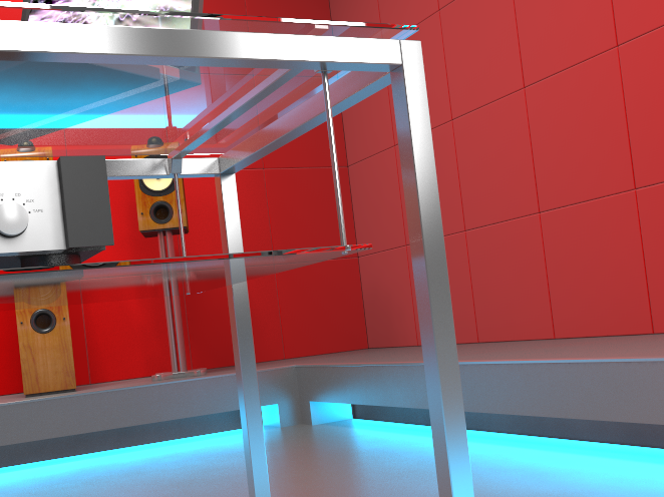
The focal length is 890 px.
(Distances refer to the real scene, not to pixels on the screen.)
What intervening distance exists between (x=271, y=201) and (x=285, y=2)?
1.09m

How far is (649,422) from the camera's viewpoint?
2.03 m

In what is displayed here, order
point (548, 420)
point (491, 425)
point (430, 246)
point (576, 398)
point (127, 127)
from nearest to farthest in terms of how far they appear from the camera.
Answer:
point (430, 246), point (127, 127), point (576, 398), point (548, 420), point (491, 425)

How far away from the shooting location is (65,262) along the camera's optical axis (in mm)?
781

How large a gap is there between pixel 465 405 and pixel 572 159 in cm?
116

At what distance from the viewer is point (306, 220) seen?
4734mm

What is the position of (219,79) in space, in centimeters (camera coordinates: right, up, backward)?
(-12, 18, -97)

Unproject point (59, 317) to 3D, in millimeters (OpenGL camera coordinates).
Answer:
(-1103, -278, -3575)

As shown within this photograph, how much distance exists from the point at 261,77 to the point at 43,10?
11.9 inches

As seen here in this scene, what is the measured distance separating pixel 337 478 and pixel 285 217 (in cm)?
249

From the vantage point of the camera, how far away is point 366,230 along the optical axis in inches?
187

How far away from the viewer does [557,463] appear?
7.22ft

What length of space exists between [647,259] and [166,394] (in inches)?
73.3

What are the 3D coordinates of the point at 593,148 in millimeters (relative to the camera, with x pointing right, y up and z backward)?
(943, 359, -3249)

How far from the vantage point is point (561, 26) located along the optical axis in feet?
11.0

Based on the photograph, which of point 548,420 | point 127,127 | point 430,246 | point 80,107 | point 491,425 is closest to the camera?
point 430,246

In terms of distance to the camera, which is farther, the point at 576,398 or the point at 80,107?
the point at 576,398

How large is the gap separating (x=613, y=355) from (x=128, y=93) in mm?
1636

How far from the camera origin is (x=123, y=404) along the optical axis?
3.40 meters

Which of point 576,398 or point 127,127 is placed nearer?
point 127,127

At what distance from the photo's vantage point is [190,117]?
1120 mm

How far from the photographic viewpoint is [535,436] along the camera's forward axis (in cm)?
268

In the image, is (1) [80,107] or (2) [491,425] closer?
(1) [80,107]
